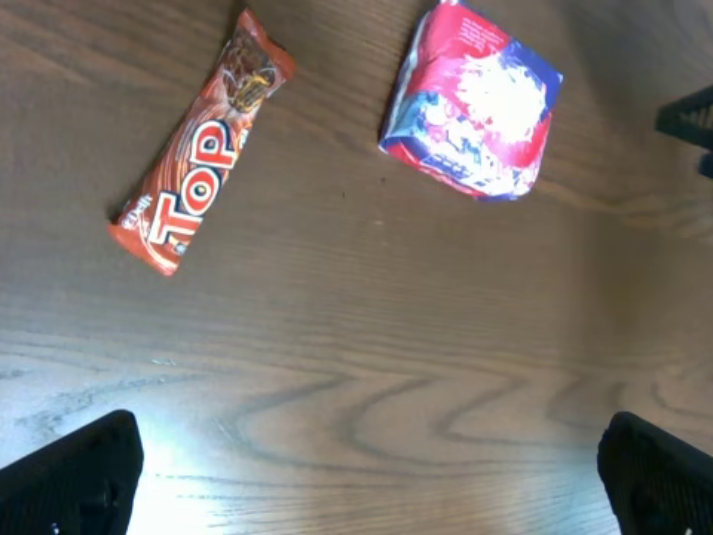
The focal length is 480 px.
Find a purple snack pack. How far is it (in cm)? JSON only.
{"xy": [470, 118], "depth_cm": 36.2}
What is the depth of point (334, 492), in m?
0.391
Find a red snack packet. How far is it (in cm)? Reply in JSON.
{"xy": [155, 225], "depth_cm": 30.1}
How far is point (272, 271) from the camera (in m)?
0.359
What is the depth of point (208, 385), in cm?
34.2
